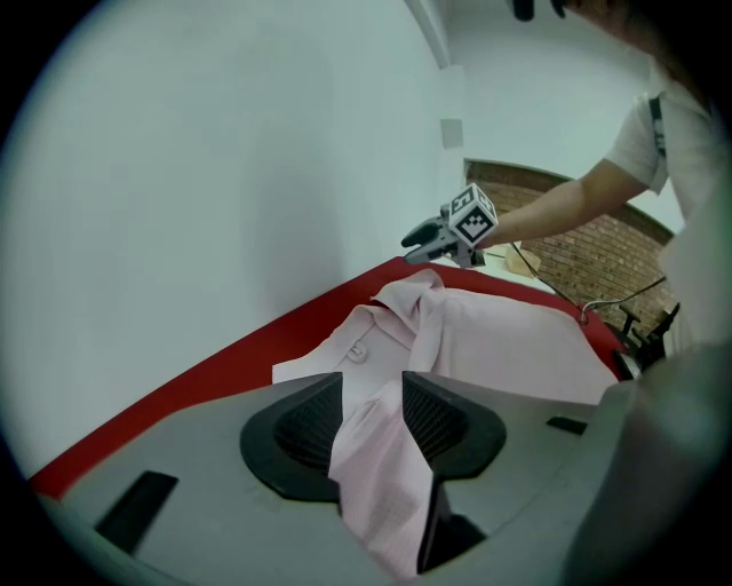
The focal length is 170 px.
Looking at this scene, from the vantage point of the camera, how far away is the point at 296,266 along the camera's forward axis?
0.316 m

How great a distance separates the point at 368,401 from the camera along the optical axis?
0.157m

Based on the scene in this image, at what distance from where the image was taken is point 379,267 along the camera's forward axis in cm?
54.5

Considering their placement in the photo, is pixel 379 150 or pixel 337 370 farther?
pixel 379 150

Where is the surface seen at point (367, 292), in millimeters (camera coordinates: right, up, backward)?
(-4, -5, -391)

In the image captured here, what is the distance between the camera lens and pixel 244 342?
0.223 meters

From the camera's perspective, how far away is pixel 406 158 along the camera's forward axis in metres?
0.585

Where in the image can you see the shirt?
(378, 459)

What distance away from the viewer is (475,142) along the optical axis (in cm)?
90.2

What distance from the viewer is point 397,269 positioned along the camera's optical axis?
0.533 m

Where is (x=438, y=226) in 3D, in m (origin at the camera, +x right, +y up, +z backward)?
(0.145, 0.135, -0.336)

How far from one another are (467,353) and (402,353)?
91 millimetres

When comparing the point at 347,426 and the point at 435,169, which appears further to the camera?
the point at 435,169

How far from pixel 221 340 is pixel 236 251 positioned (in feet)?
0.457

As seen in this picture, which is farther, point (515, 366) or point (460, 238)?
point (460, 238)

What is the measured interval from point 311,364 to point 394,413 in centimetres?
11.0

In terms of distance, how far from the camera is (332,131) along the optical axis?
0.279 metres

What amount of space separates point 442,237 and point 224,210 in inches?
14.38
